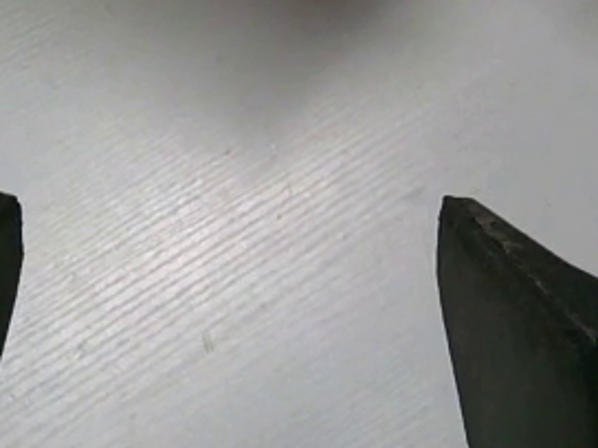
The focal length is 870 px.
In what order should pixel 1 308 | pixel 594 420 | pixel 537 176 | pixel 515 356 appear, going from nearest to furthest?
pixel 594 420 < pixel 515 356 < pixel 1 308 < pixel 537 176

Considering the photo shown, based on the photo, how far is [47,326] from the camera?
340 mm

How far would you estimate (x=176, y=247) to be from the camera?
350 millimetres

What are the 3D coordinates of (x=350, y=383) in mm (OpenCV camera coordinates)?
(19, 60, 342)

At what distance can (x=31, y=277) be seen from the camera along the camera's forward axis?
0.34 m

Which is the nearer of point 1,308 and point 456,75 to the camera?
point 1,308

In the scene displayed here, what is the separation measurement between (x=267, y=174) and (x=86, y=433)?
0.12 meters

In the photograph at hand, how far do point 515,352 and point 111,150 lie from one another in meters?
0.28

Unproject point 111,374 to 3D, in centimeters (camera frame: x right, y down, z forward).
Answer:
(-7.2, 5.7, 33.7)

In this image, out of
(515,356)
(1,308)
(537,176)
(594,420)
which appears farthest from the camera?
(537,176)

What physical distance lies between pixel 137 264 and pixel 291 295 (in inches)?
2.46

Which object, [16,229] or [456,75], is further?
[456,75]

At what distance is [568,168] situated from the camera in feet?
1.20

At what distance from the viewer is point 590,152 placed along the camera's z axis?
0.37 metres

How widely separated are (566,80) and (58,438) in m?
0.26

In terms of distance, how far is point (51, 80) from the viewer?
14.30 inches

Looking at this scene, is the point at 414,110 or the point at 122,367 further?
the point at 414,110

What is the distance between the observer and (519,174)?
0.36 m

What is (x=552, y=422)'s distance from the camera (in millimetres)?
95

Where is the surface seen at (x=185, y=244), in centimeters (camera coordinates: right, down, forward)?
(-4.6, 0.8, 35.0)

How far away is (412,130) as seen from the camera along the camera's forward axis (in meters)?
0.37

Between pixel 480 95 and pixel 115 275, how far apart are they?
0.17 m
